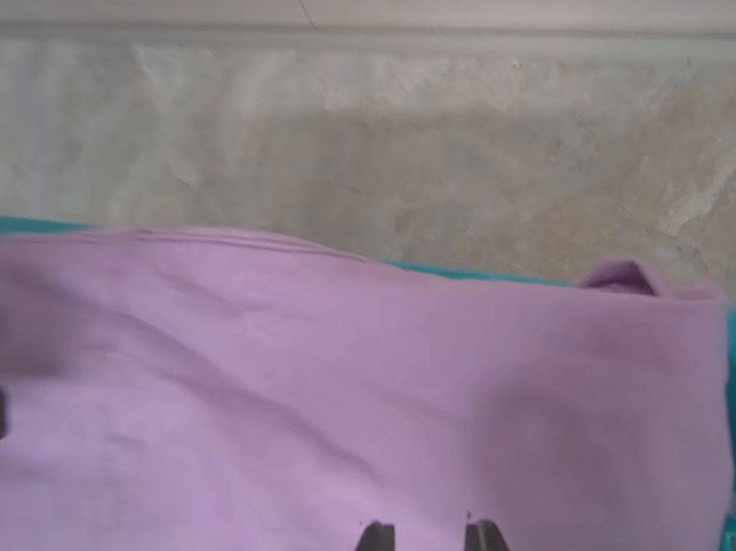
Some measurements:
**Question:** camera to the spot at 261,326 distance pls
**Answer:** 17.2 cm

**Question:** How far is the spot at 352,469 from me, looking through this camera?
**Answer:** 15.9 cm

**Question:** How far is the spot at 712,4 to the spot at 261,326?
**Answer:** 28.3 cm

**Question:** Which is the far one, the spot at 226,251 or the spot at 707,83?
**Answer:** the spot at 707,83

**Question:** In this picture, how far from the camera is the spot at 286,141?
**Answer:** 35.9 cm

